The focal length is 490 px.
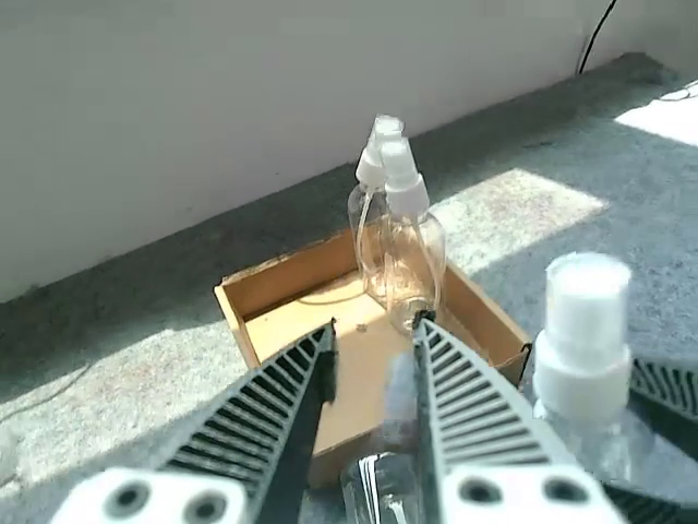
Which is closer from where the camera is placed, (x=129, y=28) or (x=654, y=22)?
(x=129, y=28)

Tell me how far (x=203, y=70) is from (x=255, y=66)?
0.044 metres

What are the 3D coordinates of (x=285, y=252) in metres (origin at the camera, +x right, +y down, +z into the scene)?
(-0.055, -0.008, 0.424)

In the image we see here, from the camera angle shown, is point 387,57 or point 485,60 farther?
point 485,60

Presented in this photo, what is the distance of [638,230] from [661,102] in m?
0.231

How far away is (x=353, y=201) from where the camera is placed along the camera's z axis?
0.324 metres

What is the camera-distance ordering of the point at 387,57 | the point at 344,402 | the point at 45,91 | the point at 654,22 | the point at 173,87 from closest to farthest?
the point at 344,402 < the point at 45,91 < the point at 173,87 < the point at 387,57 < the point at 654,22

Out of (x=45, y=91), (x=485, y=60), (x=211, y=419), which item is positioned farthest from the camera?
(x=485, y=60)

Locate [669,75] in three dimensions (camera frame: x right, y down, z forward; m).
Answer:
(0.374, -0.217, 0.574)

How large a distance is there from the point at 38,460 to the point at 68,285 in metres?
0.163

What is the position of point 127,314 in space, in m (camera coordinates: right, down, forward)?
(-0.175, 0.042, 0.391)

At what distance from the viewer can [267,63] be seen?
415 millimetres

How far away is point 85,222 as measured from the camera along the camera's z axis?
0.416 meters

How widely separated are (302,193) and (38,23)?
0.243 metres

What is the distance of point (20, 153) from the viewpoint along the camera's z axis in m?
0.362

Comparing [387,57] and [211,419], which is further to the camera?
[387,57]

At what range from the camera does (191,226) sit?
0.465 meters

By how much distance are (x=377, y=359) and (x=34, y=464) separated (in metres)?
0.225

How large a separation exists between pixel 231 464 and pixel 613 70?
672mm

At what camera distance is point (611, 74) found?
591 millimetres

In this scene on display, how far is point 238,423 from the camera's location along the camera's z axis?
9.6 centimetres

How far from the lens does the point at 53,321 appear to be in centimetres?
39.5

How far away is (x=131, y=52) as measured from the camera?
0.360 m
